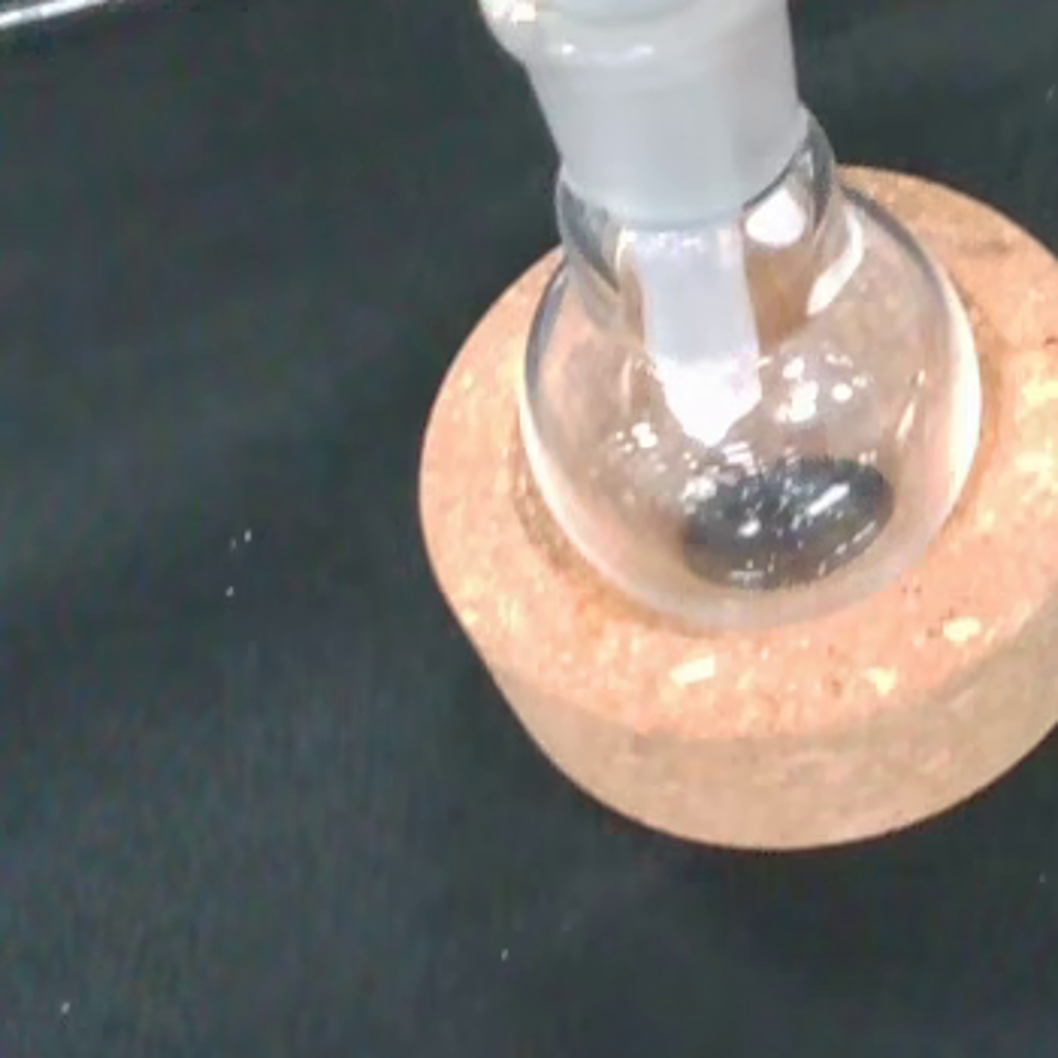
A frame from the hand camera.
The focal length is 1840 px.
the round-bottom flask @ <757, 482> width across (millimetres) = 48
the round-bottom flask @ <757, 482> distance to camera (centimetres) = 19
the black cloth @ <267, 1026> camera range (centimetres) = 21
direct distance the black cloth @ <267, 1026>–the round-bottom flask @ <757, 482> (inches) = 3
